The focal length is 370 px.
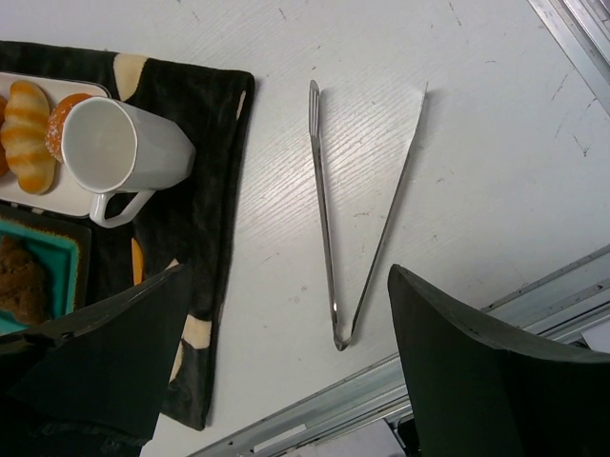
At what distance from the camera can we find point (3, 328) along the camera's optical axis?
1.666 feet

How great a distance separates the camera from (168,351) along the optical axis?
12.7 cm

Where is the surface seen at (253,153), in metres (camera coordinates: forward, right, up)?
(0.412, -0.058, 0.089)

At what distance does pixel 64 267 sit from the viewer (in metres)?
0.477

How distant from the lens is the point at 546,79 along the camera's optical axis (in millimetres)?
334

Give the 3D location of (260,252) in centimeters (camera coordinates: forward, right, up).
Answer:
(42.0, -5.0, -2.1)

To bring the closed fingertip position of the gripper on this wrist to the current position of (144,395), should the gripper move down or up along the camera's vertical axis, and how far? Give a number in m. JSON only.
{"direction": "down", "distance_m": 0.031}

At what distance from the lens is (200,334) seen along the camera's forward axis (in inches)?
17.08

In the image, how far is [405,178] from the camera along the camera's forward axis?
0.373 meters

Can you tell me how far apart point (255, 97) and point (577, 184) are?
1.067 feet

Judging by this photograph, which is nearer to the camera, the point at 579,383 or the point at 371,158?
the point at 579,383

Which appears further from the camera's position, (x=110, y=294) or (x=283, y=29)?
(x=110, y=294)

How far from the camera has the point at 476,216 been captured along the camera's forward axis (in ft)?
1.176

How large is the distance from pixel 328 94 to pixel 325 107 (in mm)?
13

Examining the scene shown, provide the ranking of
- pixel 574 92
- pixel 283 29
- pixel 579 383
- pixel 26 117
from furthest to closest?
1. pixel 26 117
2. pixel 283 29
3. pixel 574 92
4. pixel 579 383

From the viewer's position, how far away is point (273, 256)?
417mm

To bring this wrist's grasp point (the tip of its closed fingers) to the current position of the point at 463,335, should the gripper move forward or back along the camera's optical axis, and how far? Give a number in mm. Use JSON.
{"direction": "back", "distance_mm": 67}

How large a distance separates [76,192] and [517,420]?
1.650 feet

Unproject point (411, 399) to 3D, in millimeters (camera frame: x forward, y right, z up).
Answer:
(123, 35, -55)

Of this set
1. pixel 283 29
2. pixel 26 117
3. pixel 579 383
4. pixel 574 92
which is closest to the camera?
pixel 579 383

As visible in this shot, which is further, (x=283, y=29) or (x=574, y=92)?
(x=283, y=29)

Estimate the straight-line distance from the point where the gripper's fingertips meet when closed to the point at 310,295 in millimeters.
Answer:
265

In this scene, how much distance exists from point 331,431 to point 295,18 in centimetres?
45.2

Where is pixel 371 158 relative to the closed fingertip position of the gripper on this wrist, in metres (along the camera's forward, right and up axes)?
(0.230, 0.073, 0.094)

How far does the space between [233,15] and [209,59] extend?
0.054 meters

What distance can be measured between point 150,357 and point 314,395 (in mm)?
343

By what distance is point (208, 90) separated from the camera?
0.399 metres
